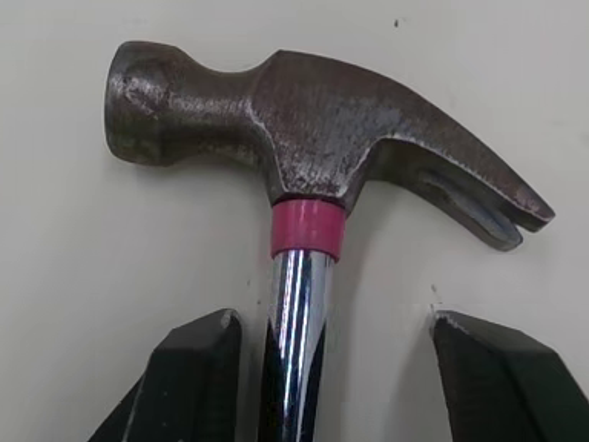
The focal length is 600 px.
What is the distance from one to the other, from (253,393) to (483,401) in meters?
0.034

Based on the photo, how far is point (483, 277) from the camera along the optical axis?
0.105 meters

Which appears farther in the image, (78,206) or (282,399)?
(78,206)

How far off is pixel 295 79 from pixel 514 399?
0.199 feet

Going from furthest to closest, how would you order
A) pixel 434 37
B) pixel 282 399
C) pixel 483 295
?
pixel 434 37, pixel 483 295, pixel 282 399

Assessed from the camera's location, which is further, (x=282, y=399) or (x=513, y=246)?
(x=513, y=246)

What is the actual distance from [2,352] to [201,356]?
45mm

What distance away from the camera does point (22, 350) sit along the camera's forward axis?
0.322 ft

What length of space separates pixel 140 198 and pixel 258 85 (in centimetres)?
3.0

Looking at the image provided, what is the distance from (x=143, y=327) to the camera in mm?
101

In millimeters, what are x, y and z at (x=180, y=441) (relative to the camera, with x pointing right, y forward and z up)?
(-12, 61, -23)

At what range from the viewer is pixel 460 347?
0.083m

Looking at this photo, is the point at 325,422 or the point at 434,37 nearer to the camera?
the point at 325,422

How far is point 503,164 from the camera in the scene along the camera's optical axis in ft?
0.311

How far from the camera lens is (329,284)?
3.52 inches

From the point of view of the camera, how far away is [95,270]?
0.104 m

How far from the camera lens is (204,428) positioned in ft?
0.219

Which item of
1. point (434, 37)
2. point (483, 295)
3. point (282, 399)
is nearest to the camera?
point (282, 399)

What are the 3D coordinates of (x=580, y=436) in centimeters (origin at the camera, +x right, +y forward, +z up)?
(3.1, 6.2, -2.3)

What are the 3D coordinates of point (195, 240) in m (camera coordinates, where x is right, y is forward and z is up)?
(-0.018, 0.107, -0.004)

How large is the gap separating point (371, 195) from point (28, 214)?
2.44 inches

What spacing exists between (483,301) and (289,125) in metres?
0.045

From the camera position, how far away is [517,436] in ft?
0.215
